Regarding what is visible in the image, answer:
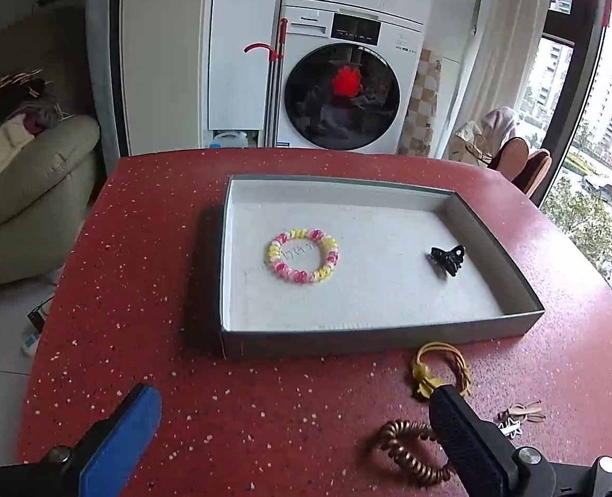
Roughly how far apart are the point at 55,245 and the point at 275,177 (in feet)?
2.61

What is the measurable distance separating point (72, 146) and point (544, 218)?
1131mm

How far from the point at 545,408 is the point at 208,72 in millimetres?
1391

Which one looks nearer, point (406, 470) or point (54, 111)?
point (406, 470)

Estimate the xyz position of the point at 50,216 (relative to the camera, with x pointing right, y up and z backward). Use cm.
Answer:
(-69.8, 11.8, -68.5)

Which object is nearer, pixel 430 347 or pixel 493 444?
pixel 493 444

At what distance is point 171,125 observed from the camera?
94.9cm

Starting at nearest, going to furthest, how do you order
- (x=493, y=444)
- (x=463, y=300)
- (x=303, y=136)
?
(x=493, y=444), (x=463, y=300), (x=303, y=136)

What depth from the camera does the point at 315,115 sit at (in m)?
1.28

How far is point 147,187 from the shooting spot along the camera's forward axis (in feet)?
1.25

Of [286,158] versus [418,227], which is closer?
[418,227]

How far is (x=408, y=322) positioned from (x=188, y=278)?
188mm

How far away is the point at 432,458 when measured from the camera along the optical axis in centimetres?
16.3

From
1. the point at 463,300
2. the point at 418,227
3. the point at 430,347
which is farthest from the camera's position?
the point at 418,227

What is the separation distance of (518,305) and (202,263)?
1.027 feet

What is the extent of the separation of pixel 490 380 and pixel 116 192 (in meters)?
0.46

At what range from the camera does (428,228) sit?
0.37 meters

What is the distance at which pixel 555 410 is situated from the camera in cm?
19.3

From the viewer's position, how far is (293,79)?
1.17 meters

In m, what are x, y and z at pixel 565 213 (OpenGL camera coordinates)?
(3.457, 0.617, -3.277)

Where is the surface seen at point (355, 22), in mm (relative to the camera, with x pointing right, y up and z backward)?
(199, 903, -1038)

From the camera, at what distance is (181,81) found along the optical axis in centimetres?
86.3

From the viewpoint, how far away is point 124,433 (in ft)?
0.23
